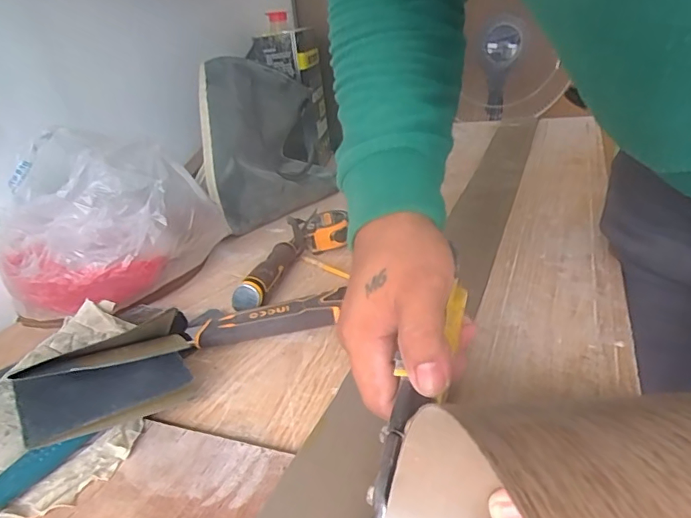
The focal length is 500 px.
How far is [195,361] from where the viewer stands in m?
0.432

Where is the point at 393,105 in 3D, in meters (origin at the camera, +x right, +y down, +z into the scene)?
(0.031, -0.100, 0.338)

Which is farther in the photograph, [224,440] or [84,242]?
[84,242]

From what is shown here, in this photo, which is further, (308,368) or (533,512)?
(308,368)

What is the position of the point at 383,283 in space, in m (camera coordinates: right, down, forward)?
(0.021, 0.014, 0.272)

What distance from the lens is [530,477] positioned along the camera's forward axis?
10.1cm

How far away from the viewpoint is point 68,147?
539mm

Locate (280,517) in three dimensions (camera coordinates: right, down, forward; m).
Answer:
(-0.037, 0.146, 0.268)

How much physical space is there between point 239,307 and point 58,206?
0.655 ft

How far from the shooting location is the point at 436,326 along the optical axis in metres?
0.250

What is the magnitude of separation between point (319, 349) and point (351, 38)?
0.816 feet

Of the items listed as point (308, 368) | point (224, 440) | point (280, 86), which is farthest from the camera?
point (280, 86)

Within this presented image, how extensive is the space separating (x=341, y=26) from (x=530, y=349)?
0.959ft

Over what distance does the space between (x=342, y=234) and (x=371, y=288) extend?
0.351m

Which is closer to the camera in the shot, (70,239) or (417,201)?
(417,201)

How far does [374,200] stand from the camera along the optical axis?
31.3 centimetres

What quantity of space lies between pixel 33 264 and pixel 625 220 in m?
0.580

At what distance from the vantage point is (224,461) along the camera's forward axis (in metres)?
0.311

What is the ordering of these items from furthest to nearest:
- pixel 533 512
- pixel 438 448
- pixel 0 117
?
pixel 0 117
pixel 438 448
pixel 533 512

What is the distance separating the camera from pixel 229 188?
684mm

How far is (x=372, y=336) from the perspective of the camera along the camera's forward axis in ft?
0.911

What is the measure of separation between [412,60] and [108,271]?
1.099ft

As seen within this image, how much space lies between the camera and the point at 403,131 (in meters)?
0.328
